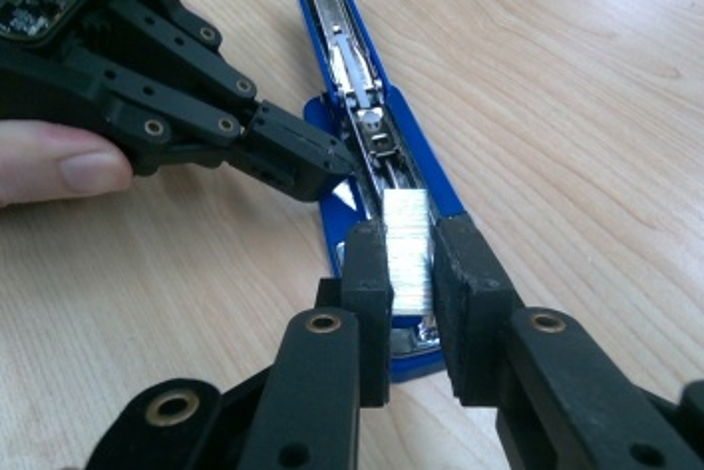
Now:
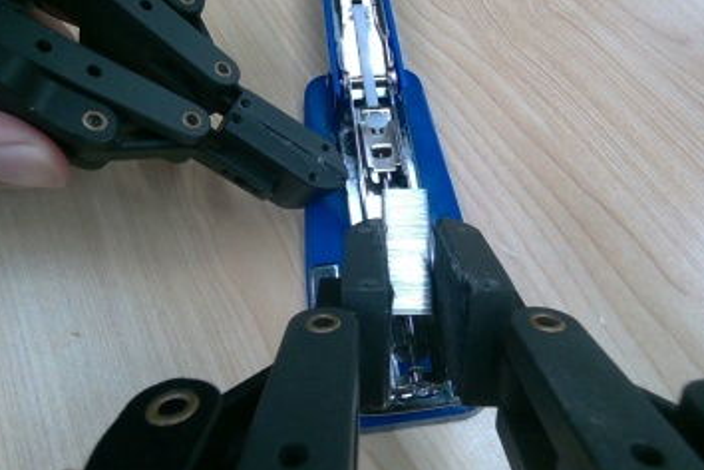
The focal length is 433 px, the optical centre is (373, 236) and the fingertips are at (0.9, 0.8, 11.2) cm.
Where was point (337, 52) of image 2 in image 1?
[328, 72]
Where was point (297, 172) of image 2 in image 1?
[313, 161]
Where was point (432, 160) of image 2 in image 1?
[423, 152]
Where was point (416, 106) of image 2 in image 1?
[401, 110]
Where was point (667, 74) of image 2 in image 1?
[602, 62]
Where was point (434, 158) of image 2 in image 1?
[424, 151]
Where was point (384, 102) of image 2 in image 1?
[375, 105]
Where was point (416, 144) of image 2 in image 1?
[407, 139]
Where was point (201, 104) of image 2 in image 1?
[231, 112]
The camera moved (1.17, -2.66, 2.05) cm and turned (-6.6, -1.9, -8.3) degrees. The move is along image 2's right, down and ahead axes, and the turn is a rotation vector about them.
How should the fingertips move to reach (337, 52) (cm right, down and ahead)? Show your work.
Match in image 1: (328, 72)
Lens distortion: small
With the camera's turn undone = (328, 72) rotated by (6.6, 1.9, 8.3) degrees = (370, 9)
Shift in y = 9 - 52 = -43 px
Pixels from centre = 9 - 236 = -227 px
Depth = (focal length * move down - pixels from centre * move ahead) / shift = (433 * (-2.66) - (-227) * 2.05) / (-43) = (-1151.78 - (-465.35)) / (-43) = -686.43 / (-43) = 16.0 cm
Right of the camera = (x - centre x) * depth / focal length = (337 - 373) * 16.0 / 433 = -1.3 cm
Down from the camera = (y - centre y) * depth / focal length = (52 - 236) * 16.0 / 433 = -6.8 cm
Offset = (right, down, depth) - fingertips = (-1.3, -6.8, 16.0) - (0.9, 0.8, 11.2) = (-2.2, -7.6, 4.8) cm
Between the fingers? no
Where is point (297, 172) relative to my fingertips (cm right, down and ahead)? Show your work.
Match in image 1: (313, 161)
Lens distortion: small
With the camera's turn undone = (313, 161) rotated by (6.6, 1.9, 8.3) degrees = (341, 102)
Shift in y = 102 - 172 = -70 px
Pixels from centre = 102 - 236 = -134 px
Depth = (focal length * move down - pixels from centre * move ahead) / shift = (433 * (-2.66) - (-134) * 2.05) / (-70) = (-1151.78 - (-274.7)) / (-70) = -877.08 / (-70) = 12.5 cm
Right of the camera = (x - centre x) * depth / focal length = (297 - 373) * 12.5 / 433 = -2.2 cm
Down from the camera = (y - centre y) * depth / focal length = (172 - 236) * 12.5 / 433 = -1.8 cm
Offset = (right, down, depth) - fingertips = (-2.2, -1.8, 12.5) - (0.9, 0.8, 11.2) = (-3.1, -2.6, 1.3) cm
Between the fingers? no
